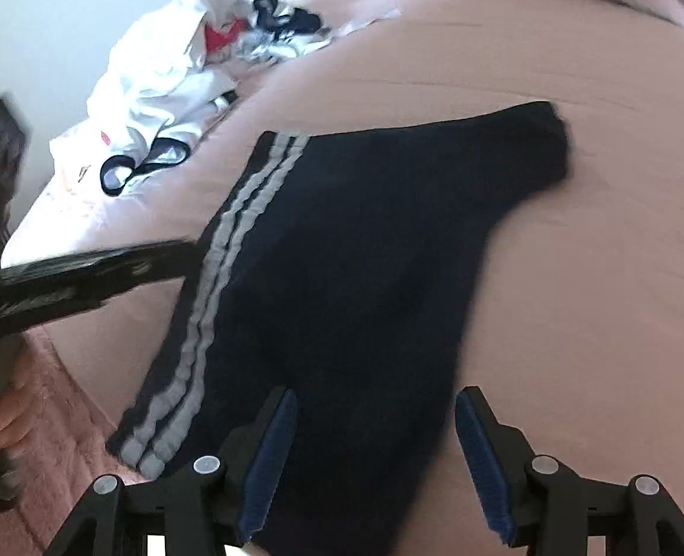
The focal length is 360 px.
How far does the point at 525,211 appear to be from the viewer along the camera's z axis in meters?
0.204

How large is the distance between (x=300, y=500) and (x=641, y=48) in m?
0.596

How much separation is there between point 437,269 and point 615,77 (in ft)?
1.032

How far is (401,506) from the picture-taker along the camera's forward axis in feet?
0.455

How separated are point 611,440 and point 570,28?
0.515 meters

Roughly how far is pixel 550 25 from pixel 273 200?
1.486ft

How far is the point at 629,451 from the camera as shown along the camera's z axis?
0.114 m

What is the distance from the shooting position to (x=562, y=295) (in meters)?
0.168

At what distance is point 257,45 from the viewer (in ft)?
1.448

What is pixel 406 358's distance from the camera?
0.569ft

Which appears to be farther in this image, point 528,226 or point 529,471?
point 528,226

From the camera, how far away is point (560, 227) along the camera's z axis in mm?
190

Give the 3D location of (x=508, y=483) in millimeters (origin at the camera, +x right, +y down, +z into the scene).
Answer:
(38, 47, 68)

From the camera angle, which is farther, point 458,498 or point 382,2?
point 382,2

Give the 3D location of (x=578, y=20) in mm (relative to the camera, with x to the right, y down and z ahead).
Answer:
(333, -392, 356)

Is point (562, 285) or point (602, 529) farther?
point (562, 285)

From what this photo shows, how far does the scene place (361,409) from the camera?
0.538 feet

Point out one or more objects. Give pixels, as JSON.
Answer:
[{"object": "shorts", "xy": [356, 267]}]
